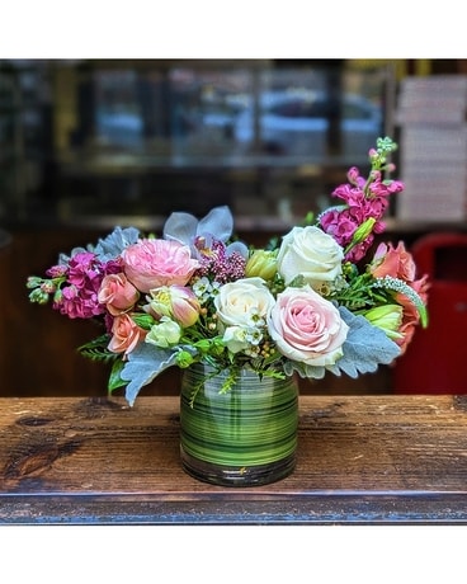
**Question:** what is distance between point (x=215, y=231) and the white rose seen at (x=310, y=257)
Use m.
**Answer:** 0.148

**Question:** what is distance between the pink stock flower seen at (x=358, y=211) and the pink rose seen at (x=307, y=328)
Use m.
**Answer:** 0.172

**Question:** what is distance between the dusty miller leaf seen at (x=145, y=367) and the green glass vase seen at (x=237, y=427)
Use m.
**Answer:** 0.125

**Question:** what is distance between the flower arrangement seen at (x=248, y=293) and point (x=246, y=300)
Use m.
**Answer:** 0.007

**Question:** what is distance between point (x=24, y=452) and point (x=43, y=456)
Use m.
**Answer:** 0.029

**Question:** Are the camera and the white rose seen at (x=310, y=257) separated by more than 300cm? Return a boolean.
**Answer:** false

